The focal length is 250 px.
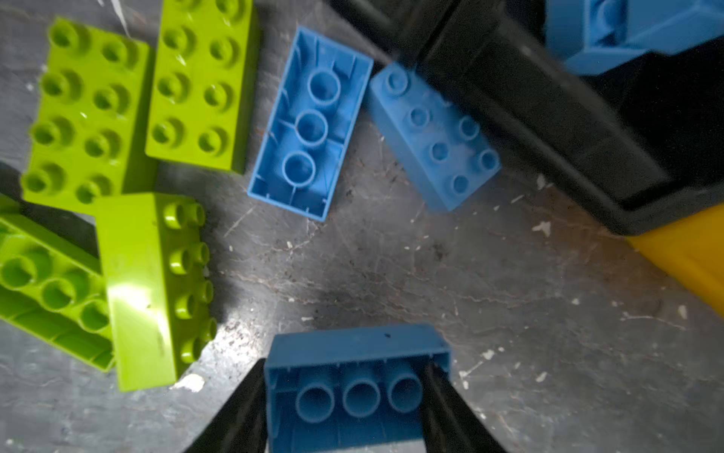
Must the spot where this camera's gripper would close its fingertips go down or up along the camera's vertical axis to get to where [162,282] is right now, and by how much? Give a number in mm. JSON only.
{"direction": "up", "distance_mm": 32}

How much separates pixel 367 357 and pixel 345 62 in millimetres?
105

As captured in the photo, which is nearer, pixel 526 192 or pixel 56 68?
pixel 56 68

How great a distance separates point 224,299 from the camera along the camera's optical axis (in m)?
0.12

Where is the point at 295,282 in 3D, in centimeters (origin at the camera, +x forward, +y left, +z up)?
(12.5, 2.5, -2.6)

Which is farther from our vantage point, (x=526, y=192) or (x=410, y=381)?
(x=526, y=192)

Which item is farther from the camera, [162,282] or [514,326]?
[514,326]

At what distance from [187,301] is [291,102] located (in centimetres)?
8.6

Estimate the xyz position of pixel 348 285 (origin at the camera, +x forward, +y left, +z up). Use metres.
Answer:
(0.129, -0.001, -0.028)

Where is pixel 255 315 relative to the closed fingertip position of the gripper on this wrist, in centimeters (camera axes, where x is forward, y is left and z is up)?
(2.9, 4.3, 1.0)

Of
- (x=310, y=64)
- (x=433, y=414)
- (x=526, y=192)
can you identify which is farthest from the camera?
(x=526, y=192)

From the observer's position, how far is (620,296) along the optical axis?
0.15 m

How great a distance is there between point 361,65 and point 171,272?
10.5 centimetres

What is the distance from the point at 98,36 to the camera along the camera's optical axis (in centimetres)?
9.2

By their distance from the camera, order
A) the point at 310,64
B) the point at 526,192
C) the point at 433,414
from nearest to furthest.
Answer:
the point at 433,414
the point at 310,64
the point at 526,192

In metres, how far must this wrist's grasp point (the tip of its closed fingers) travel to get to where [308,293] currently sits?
0.04

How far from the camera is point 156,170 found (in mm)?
114

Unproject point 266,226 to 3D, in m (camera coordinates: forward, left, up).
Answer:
(0.122, 0.038, 0.000)

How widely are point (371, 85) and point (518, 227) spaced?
10.7 centimetres

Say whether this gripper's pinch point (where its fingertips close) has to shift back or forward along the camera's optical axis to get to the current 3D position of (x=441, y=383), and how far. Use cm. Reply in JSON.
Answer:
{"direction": "back", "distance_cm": 1.7}

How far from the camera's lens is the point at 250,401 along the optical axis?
0.225 ft

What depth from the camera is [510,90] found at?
0.315ft

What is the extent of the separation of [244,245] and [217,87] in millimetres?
63

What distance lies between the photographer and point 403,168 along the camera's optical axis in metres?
0.13

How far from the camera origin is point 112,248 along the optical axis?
0.282ft

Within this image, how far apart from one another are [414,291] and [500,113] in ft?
0.28

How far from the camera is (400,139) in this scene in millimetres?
113
